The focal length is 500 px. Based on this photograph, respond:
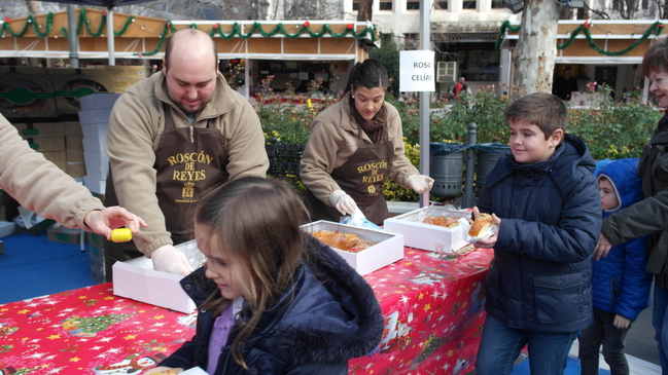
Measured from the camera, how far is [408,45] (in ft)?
67.2

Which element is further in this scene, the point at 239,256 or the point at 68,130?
the point at 68,130

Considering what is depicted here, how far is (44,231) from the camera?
550 cm

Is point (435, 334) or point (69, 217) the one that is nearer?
point (69, 217)

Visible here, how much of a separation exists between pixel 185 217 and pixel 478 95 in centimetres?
515

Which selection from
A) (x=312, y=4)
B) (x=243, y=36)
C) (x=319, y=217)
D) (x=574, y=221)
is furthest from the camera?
(x=312, y=4)

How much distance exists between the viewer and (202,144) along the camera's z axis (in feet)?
7.18

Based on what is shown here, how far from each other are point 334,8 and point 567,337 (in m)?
22.9

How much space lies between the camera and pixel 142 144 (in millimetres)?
2076

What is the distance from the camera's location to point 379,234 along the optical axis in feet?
7.57

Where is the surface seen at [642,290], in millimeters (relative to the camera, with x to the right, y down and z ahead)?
(1365, 455, 2207)

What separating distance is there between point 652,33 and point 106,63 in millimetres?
17610

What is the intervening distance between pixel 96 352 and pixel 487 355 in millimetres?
1439

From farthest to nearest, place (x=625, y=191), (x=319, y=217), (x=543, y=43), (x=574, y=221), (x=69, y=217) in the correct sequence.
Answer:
(x=543, y=43)
(x=319, y=217)
(x=625, y=191)
(x=574, y=221)
(x=69, y=217)

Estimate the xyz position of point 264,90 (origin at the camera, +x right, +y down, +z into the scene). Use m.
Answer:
(-1.32, -1.83, 9.44)

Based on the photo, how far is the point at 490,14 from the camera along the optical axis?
78.8 ft

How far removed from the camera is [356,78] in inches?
110

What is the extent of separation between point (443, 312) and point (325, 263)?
3.30ft

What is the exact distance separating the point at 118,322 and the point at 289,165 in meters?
3.41

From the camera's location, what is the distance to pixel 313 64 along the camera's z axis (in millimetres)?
20750

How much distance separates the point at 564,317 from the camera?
186 centimetres

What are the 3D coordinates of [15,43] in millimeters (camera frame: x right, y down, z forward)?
(-9905, -4488, 15547)

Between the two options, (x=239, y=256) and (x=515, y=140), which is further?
(x=515, y=140)
